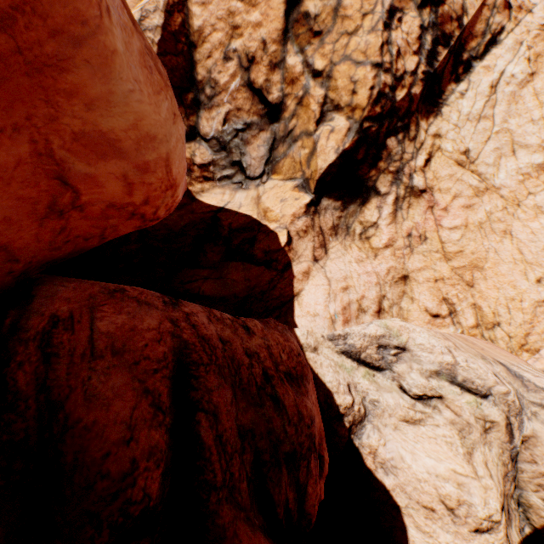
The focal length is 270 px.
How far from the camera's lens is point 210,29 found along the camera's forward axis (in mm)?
13523

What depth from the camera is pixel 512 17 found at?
1334cm

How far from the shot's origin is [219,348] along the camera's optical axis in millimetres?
5477

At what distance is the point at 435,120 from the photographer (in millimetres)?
13578

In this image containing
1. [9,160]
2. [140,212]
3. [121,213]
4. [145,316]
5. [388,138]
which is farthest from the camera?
[388,138]

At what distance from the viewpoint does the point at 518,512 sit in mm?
7637

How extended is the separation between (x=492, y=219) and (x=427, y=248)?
3814mm

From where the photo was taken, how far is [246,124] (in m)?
14.3

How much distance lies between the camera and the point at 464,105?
532 inches

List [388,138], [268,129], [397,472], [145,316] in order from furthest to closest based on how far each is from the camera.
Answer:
[268,129] → [388,138] → [397,472] → [145,316]

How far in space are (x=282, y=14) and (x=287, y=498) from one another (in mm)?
17366

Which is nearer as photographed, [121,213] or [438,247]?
[121,213]

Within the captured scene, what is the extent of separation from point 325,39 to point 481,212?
10.9 m

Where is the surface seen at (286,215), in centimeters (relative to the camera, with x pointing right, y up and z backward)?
(63, 253, -1216)

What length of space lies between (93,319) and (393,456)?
8730 mm

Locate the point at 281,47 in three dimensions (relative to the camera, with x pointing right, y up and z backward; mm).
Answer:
(455, 10468, -12664)

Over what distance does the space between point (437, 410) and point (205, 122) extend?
53.8 ft

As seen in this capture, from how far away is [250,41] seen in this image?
13.1 meters

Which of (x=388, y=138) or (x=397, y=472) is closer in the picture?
(x=397, y=472)

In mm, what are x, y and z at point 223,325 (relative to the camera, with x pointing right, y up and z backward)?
(-1122, -1239, -6246)

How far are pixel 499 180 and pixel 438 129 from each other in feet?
13.5

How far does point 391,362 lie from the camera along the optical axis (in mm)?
8977
